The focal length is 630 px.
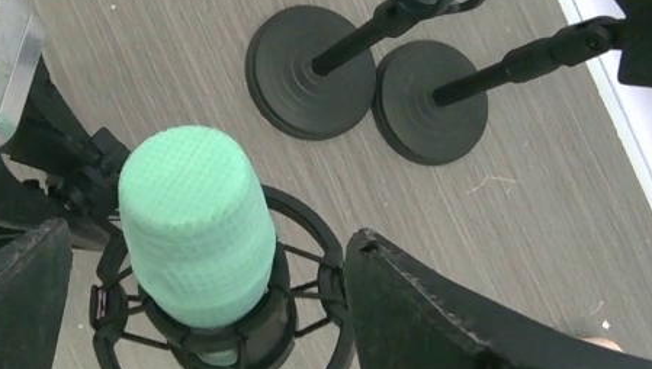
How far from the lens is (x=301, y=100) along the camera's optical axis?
49.8cm

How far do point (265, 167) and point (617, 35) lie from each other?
251 millimetres

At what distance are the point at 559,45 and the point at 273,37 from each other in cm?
20.3

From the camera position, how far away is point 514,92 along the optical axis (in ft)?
2.003

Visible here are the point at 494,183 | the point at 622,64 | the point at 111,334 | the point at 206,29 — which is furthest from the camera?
the point at 494,183

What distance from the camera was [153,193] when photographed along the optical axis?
6.03 inches

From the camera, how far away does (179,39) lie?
18.84 inches

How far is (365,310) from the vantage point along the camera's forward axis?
0.437 feet

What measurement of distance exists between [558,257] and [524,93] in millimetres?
152

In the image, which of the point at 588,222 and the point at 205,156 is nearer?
the point at 205,156

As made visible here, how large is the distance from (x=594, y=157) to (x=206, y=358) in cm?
52.7

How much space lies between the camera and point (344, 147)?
0.530m

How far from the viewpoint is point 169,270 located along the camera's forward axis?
166mm

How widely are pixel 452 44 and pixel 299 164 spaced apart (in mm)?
189

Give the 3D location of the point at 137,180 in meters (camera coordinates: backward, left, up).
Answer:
(-0.155, 0.048, 0.001)

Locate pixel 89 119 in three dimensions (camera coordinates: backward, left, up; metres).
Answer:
(-0.442, 0.175, 0.048)

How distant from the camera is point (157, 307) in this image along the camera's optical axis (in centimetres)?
19.2

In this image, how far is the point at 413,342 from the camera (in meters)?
0.102

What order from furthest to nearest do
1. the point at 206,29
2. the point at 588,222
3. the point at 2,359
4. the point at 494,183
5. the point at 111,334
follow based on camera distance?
the point at 588,222 > the point at 494,183 > the point at 206,29 > the point at 111,334 > the point at 2,359

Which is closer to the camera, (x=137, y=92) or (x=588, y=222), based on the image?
(x=137, y=92)

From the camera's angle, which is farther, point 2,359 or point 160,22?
point 160,22

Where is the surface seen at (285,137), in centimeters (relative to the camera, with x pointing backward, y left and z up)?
(-50.8, 3.4, 3.8)

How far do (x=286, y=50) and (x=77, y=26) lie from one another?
0.535 feet
